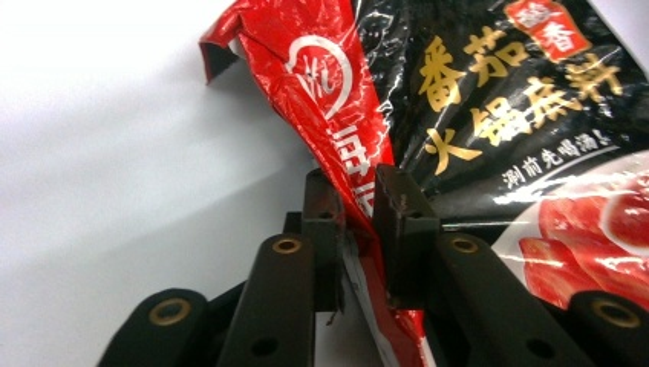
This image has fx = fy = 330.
Operator: What is the distance between the camera and the spot at pixel (x=404, y=352)? No need to be exact. Say it as you would aloud.
Robot: three inches
Operator: Where in the image can you see a soup packet?
Robot: (x=492, y=124)
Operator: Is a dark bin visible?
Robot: no
